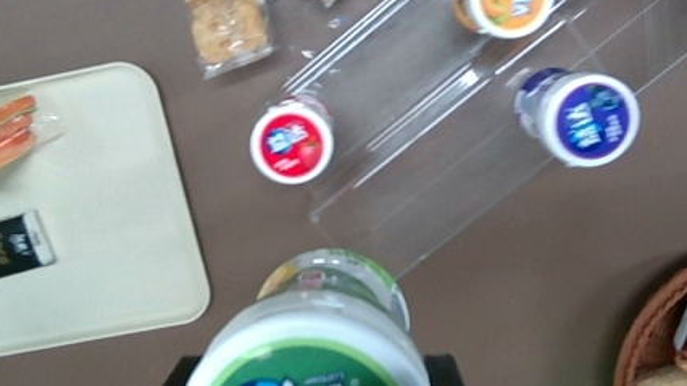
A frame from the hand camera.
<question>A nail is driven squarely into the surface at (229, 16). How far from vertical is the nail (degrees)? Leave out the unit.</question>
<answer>25</answer>
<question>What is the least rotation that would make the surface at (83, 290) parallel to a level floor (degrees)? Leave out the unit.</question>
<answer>0</answer>
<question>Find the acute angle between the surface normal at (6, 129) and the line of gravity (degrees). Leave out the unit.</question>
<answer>74</answer>
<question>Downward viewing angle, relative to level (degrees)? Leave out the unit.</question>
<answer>75</answer>
